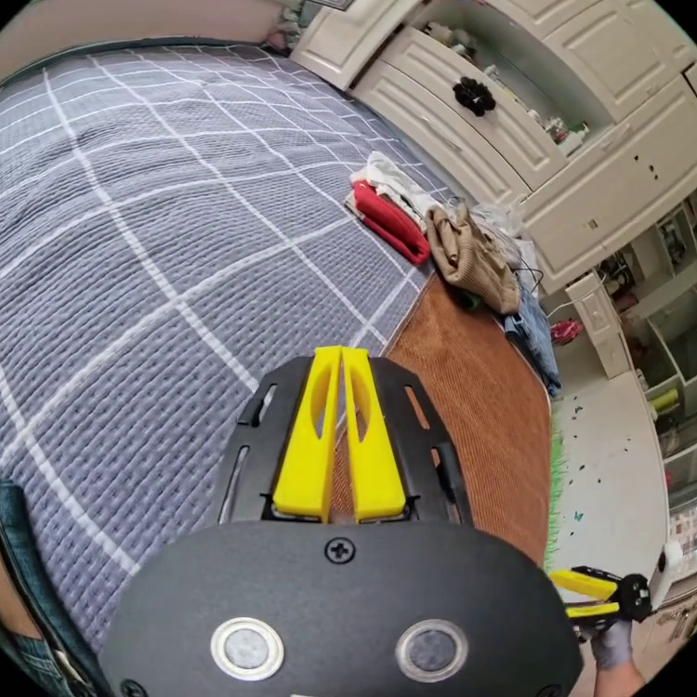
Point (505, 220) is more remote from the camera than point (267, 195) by 91.3cm.
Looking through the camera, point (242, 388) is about 34.8cm away.
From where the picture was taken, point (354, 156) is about 100.4cm away.
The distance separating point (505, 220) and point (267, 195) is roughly 165.0cm.
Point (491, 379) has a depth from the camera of 80.6cm.
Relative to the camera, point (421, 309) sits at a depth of 72.5cm.
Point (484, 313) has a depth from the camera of 99.7cm.
